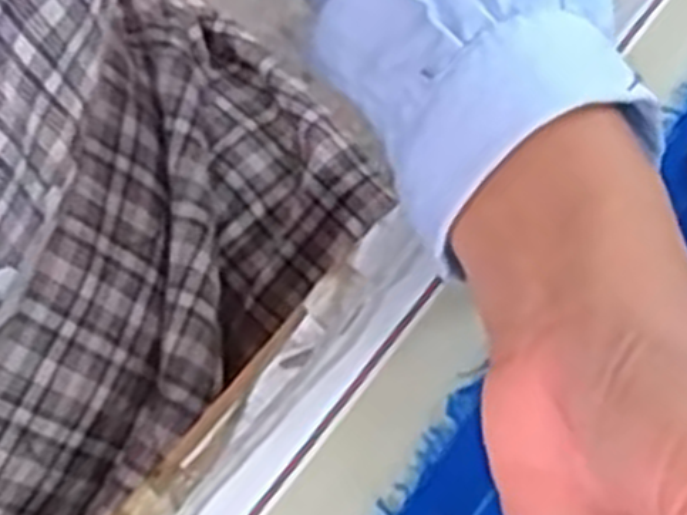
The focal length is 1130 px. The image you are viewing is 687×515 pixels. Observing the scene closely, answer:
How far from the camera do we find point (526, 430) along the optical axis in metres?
0.256

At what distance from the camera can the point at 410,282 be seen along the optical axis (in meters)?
0.345

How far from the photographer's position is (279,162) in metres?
0.458

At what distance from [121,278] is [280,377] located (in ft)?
0.298

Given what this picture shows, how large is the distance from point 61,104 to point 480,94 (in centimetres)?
10.5

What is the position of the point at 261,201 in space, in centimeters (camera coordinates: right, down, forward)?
(-2.9, -2.1, 45.2)

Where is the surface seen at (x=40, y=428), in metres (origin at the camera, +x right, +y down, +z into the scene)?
(-0.093, 0.055, 0.400)

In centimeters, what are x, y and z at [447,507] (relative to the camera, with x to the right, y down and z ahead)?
(3.0, 7.1, 32.3)

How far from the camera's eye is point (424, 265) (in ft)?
1.135

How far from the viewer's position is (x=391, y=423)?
0.333 m

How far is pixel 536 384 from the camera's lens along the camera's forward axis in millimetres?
252

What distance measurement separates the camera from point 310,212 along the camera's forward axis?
0.438m

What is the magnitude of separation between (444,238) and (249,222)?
0.534 ft

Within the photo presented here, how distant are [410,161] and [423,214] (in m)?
0.015

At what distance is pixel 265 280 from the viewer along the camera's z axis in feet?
1.432

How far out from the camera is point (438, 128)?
29.5 centimetres
